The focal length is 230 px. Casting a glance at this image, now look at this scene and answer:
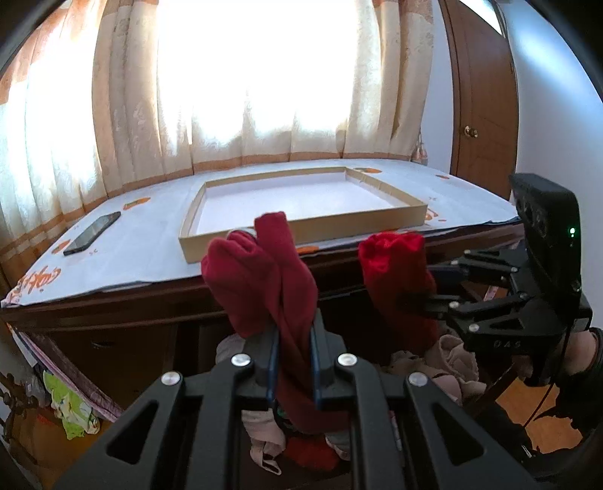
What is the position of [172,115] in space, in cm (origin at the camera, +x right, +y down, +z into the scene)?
(-35.8, -41.5, 51.6)

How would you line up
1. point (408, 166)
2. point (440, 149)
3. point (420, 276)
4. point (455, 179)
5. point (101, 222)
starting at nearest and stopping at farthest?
point (420, 276) < point (101, 222) < point (455, 179) < point (408, 166) < point (440, 149)

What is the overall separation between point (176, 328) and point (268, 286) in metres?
0.199

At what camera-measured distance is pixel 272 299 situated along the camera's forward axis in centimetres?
9.8

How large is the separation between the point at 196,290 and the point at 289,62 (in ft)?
2.290

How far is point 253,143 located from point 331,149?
262 mm

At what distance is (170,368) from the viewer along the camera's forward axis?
189 millimetres

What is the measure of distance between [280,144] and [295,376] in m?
0.711

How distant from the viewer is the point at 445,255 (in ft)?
0.892

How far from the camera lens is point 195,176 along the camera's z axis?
0.622m

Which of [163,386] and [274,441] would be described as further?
[274,441]

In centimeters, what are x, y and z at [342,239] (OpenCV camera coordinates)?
(5.2, -1.8, 24.3)

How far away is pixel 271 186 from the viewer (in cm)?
44.1

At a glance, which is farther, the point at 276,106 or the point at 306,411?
the point at 276,106

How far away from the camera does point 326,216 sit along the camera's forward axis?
23.3 cm

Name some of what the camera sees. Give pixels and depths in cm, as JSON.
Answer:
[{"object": "shallow cardboard tray", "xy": [407, 215], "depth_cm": 26.1}, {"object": "desk", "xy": [158, 233], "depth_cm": 28.9}, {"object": "darker red underwear", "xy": [264, 271], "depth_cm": 10.0}]

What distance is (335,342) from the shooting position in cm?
8.7

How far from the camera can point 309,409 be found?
92 mm
